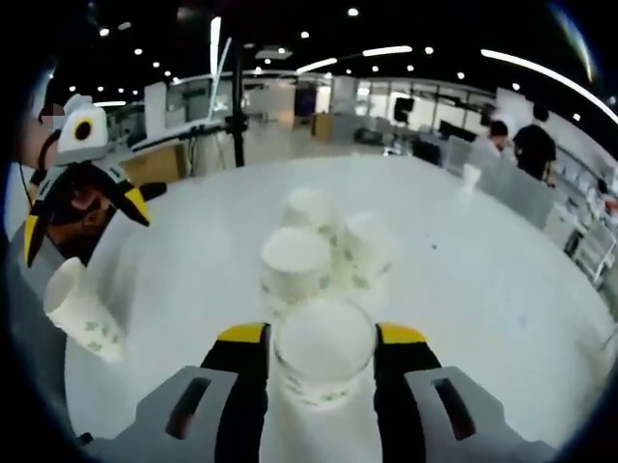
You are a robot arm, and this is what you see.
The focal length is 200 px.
Operator: How far is pixel (351, 178) from where the picture was taken in cm? Return JSON.
Robot: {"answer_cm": 52.2}
Operator: How far is pixel (435, 258) from where the picture was taken in cm? Return JSON.
Robot: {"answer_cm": 27.6}
Operator: How far is pixel (305, 94) from where the picture was taken in cm? Return JSON.
Robot: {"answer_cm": 424.9}
